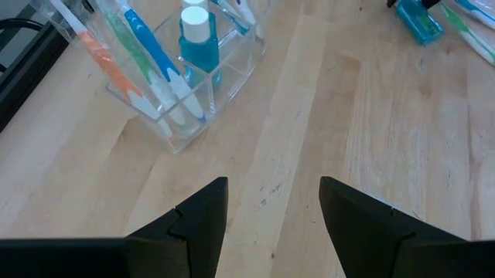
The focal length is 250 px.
(1) If the gripper needs to retreat from the white cap near (195,15), does it go right or left from the camera's viewpoint?
1. right 2. left
Solution: 1. right
(2) Fill the blank with left or right so the sentence is correct for the camera view: 'The gripper is not to the ___ of the small teal-filled bottle near (198,39).'
1. right 2. left
Solution: 2. left
